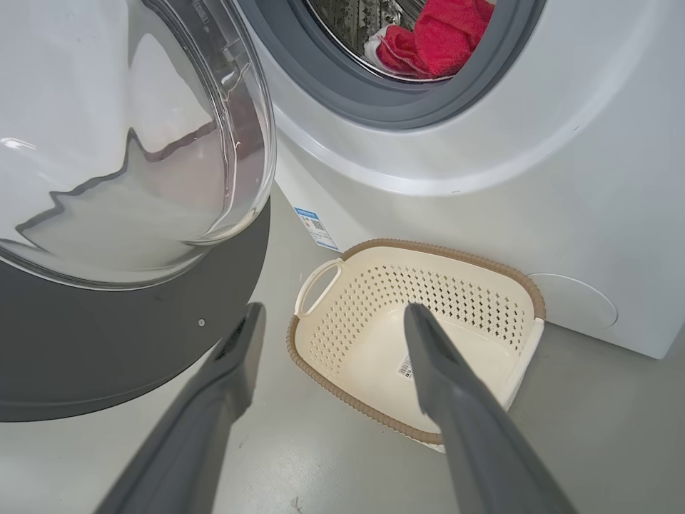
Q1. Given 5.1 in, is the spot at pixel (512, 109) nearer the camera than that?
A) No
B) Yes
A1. A)

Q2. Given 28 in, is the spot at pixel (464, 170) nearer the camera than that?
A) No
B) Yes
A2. B)

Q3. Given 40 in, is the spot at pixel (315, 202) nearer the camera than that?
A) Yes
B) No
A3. A)

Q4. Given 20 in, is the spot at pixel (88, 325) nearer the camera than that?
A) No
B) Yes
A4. B)

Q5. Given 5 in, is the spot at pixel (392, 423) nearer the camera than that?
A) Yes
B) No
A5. B)

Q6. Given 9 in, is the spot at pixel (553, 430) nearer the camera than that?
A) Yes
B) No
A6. B)

